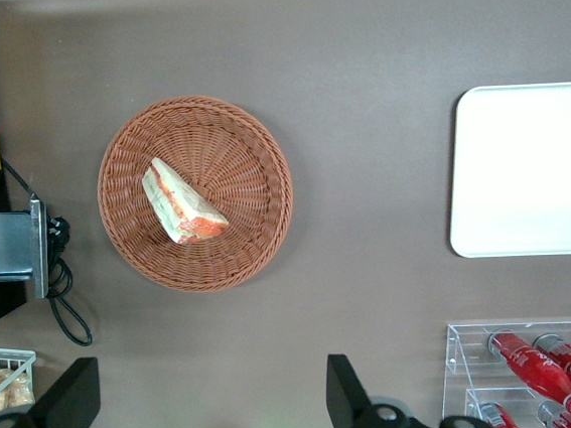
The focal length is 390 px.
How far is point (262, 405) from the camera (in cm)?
70.4
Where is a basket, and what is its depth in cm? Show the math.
Pixel: (246, 162)
Opposite edges: (98, 193), (292, 193)
Span in the image = 292 - 98 = 194 px
Actual span ≈ 29.2 cm
Distance = focal length · actual span / span in the image = 390 · 29.2 / 194 = 58.7 cm
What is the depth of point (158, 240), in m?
0.638
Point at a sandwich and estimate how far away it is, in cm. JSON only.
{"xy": [182, 205], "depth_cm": 52.3}
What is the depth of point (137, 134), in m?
0.581
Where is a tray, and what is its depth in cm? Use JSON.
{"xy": [522, 166], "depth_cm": 60.9}
